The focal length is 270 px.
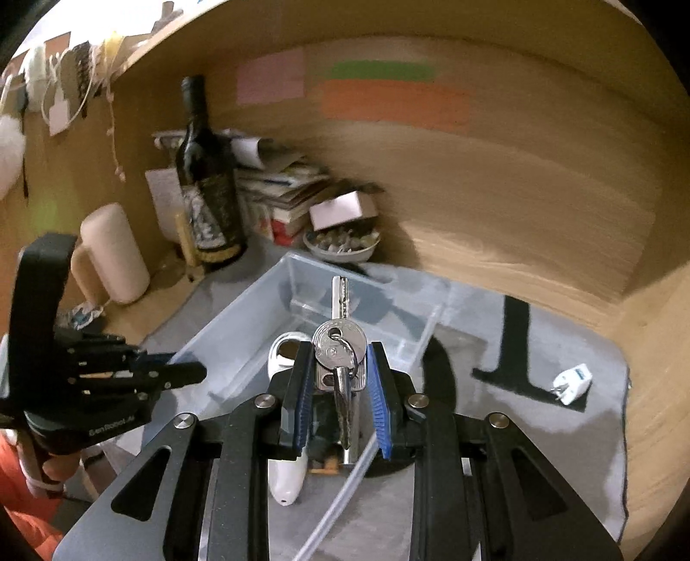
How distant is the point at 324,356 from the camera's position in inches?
4.95

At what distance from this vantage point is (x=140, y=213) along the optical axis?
1.150 ft

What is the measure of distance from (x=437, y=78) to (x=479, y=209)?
0.594ft

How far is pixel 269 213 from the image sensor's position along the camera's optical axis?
0.34 metres

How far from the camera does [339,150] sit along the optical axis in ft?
1.18

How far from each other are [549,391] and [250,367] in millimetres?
326

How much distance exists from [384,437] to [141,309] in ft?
1.33

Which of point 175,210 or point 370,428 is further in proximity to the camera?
point 175,210

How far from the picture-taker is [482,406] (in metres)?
0.21

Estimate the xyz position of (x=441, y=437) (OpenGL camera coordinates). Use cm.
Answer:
(2.8, -4.1, -6.0)

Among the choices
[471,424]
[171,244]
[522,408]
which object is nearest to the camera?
[471,424]

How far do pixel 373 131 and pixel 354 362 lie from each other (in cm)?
31.9

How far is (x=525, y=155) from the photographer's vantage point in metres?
0.24

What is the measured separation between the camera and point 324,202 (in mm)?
338

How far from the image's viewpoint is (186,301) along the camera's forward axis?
1.031 feet

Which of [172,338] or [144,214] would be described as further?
[144,214]

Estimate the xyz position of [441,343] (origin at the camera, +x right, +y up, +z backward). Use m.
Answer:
(0.113, -0.063, -0.271)
